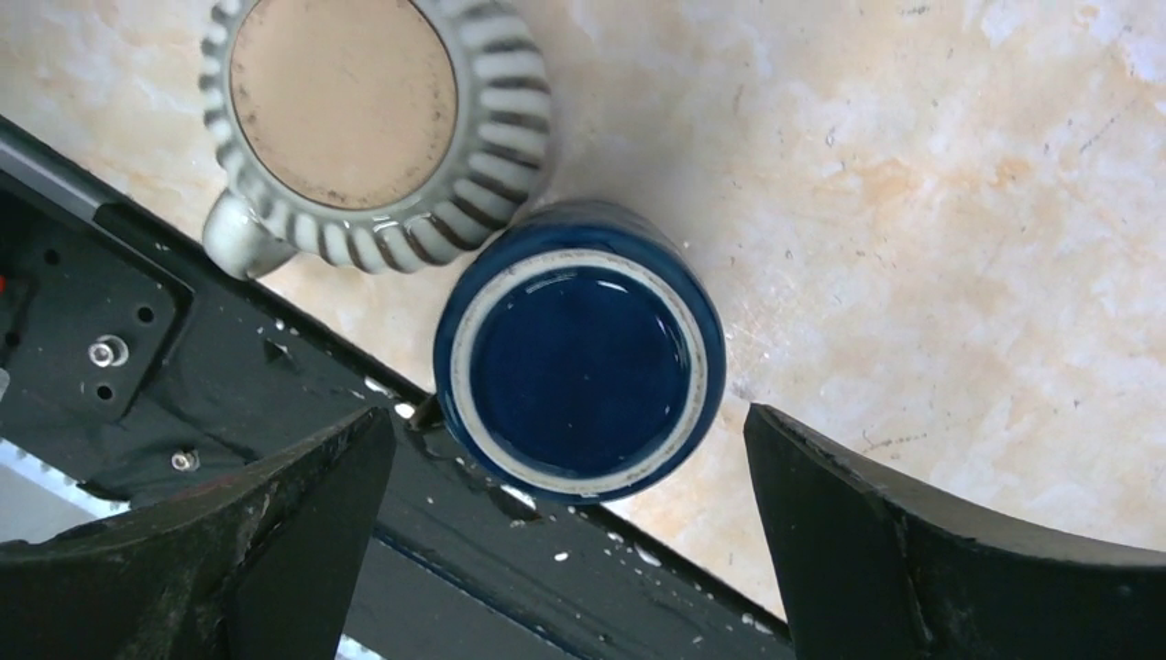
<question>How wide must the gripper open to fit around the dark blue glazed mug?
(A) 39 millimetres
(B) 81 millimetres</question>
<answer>(B) 81 millimetres</answer>
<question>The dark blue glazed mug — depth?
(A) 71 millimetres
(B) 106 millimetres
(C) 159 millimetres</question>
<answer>(C) 159 millimetres</answer>
